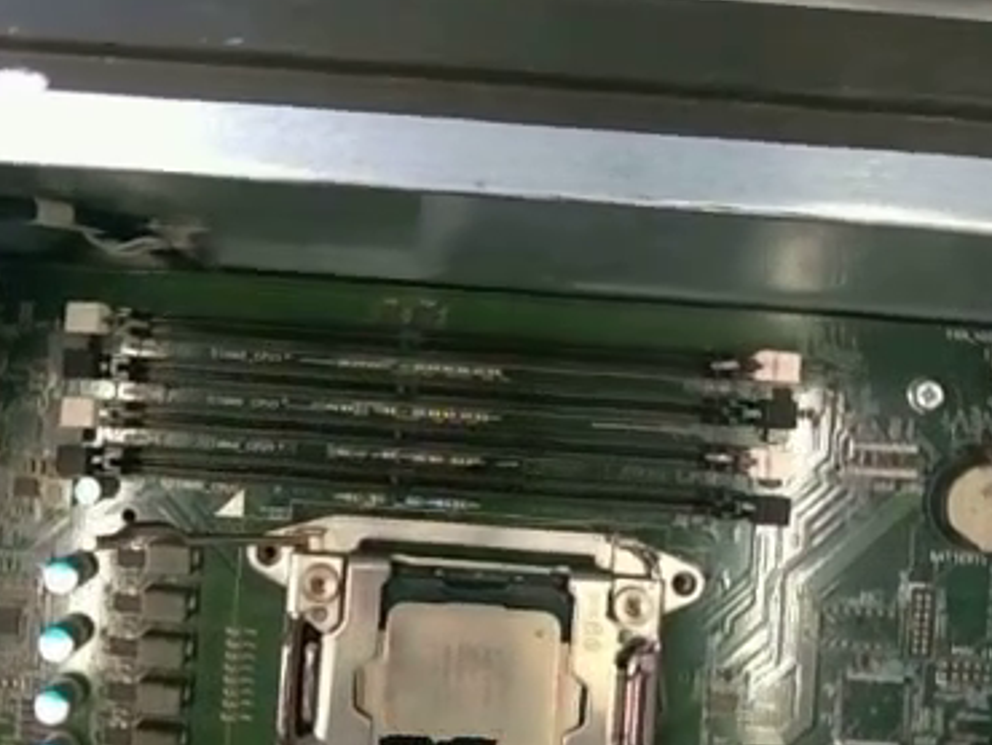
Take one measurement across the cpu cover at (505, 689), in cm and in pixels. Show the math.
Actual span ~ 8.3 cm
Opposite edges: (282, 675), (657, 700)
Apparent span = sqrt((657 - 282)**2 + (700 - 675)**2) = 376 px
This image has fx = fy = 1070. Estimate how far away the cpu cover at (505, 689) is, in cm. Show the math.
Distance = focal length * actual span / apparent span = 1070 * 8.3 / 376 = 23.6 cm
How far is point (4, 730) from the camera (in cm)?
24.1
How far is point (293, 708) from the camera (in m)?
0.24
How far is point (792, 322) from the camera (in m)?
0.24
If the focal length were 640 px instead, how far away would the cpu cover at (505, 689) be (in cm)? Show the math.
Distance = focal length * actual span / apparent span = 640 * 8.3 / 376 = 14.1 cm
